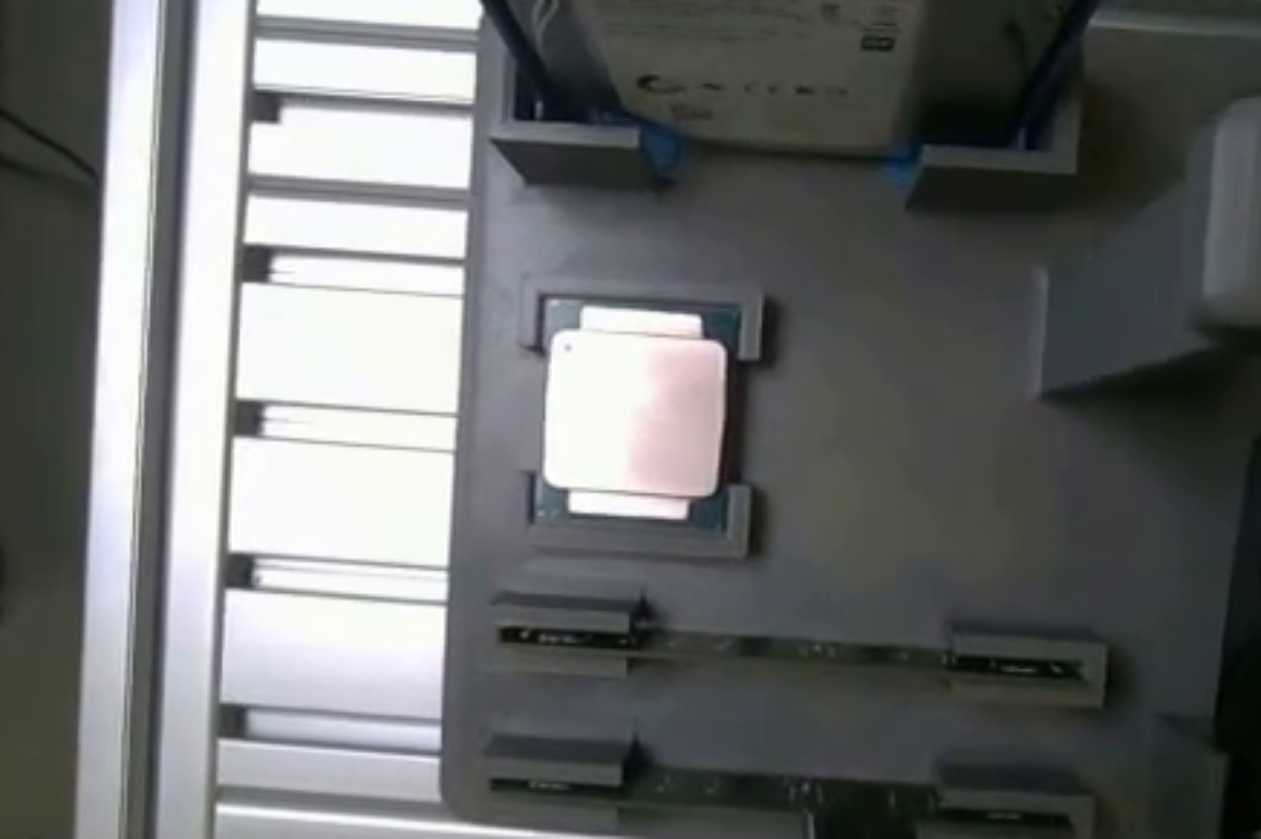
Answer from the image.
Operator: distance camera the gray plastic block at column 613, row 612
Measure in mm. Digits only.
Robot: 266
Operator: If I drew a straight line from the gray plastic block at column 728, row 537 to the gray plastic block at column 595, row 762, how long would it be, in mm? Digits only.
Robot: 62
